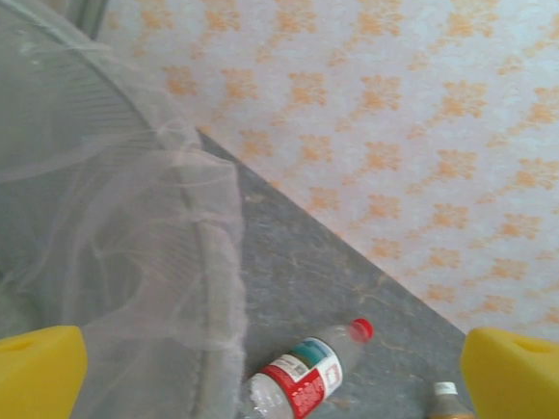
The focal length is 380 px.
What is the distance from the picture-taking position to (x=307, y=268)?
57.7 cm

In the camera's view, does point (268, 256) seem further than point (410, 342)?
No

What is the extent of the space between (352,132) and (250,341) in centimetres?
30.5

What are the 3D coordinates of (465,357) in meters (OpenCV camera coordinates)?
(0.046, 0.037, 0.095)

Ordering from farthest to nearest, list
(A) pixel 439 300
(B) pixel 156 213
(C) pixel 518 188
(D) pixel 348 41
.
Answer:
1. (A) pixel 439 300
2. (C) pixel 518 188
3. (D) pixel 348 41
4. (B) pixel 156 213

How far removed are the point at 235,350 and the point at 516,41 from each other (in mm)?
433

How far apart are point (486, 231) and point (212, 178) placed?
1.739 feet

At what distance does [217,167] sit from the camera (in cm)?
16.7

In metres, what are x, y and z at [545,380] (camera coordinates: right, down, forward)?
(0.048, 0.031, 0.070)

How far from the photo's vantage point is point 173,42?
505 millimetres

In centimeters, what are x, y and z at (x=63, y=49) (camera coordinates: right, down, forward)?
(-9.6, -7.1, 16.2)

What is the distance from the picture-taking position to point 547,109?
17.05 inches

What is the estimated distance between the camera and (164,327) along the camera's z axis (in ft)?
0.500

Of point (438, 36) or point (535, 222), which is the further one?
point (535, 222)

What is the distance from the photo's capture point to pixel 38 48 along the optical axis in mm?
163

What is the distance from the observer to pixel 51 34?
0.159m

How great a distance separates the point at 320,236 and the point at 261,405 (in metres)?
0.299

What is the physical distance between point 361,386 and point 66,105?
0.511 m

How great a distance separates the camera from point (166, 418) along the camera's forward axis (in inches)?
5.28

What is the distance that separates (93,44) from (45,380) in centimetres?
14.7

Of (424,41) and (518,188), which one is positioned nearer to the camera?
(424,41)

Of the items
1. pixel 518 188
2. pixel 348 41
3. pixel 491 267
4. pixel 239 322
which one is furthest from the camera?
pixel 491 267

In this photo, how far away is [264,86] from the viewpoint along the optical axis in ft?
1.679
